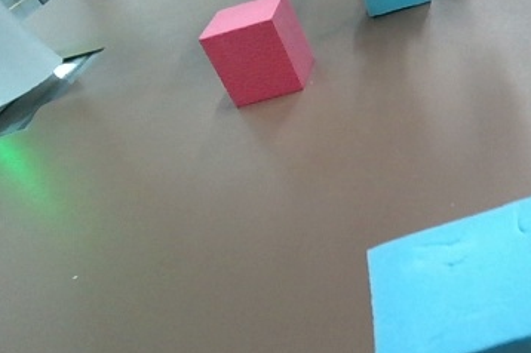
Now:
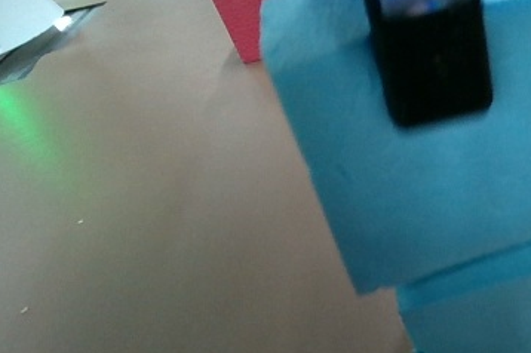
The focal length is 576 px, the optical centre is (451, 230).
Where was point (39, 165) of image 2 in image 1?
[36, 218]
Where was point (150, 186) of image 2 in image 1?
[144, 237]
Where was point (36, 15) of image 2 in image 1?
[35, 65]
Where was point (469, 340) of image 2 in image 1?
out of view
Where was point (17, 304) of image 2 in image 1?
out of view
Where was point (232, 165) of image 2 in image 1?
[224, 213]
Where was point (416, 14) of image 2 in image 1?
moved
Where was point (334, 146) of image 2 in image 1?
moved
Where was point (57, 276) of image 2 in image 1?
[51, 335]
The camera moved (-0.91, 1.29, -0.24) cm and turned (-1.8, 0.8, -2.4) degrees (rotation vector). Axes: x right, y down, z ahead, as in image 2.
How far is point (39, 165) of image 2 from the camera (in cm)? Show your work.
In image 1: (36, 218)
Lens distortion: too large to triangulate
Estimated depth ≈ 41.0 cm
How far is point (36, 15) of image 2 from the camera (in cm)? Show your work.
In image 1: (35, 65)
Lens distortion: too large to triangulate
Estimated depth ≈ 60.3 cm
